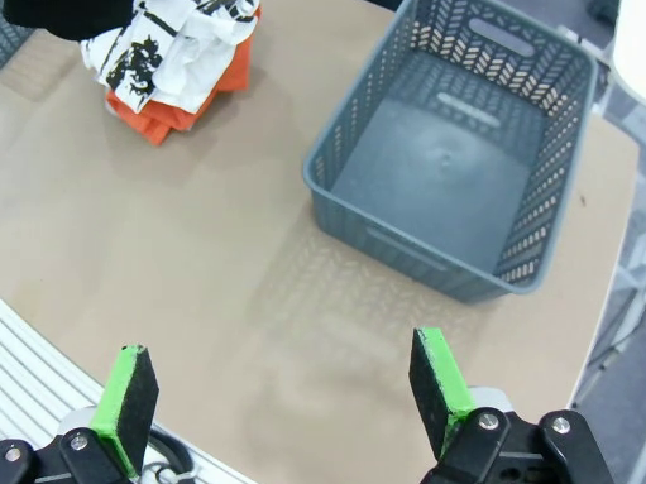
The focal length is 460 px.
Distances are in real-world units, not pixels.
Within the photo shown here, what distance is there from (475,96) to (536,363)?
329 millimetres

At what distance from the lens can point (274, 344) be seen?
459 mm

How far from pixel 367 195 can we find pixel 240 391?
0.248 m

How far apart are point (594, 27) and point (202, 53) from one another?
205.1 cm

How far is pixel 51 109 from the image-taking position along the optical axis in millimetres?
538

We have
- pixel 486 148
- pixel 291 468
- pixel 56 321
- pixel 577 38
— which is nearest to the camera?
pixel 291 468

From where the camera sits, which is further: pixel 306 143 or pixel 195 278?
pixel 306 143

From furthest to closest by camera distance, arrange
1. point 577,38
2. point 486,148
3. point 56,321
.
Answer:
point 577,38, point 486,148, point 56,321

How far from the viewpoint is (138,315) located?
46.4 cm

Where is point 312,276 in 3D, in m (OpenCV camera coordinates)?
(-0.010, 0.036, 0.479)

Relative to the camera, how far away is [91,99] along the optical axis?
54.2cm

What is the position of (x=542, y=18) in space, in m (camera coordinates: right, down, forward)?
(0.984, -0.978, 1.707)

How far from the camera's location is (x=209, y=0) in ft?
1.342

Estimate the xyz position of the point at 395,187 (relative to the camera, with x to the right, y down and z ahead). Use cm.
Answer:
(8.0, -6.0, 50.5)

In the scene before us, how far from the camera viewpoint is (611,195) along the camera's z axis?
1.675ft

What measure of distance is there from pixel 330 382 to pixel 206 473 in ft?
0.800

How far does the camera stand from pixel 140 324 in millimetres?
461

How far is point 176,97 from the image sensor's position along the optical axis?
45.9cm

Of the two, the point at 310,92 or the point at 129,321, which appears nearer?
the point at 129,321

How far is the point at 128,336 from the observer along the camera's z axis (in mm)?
457

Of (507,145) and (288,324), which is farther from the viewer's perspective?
(507,145)

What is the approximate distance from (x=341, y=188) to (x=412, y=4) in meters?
0.220

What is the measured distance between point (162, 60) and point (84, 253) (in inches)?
9.30
